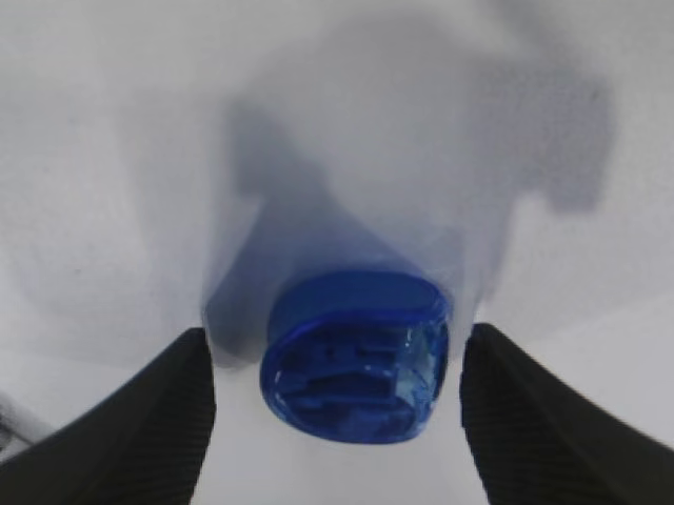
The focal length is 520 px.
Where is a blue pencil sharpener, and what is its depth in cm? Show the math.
Position in the image: (354, 363)
Edges: (269, 340), (444, 369)
Apparent size = sqrt((444 - 269)^2 + (369 - 340)^2) = 177 px
Real size: about 4.0 cm
Depth = focal length * real size / apparent size = 520 * 4.0 / 177 = 11.8 cm
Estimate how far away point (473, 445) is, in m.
0.11
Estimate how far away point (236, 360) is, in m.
0.13
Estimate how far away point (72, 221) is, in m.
0.11
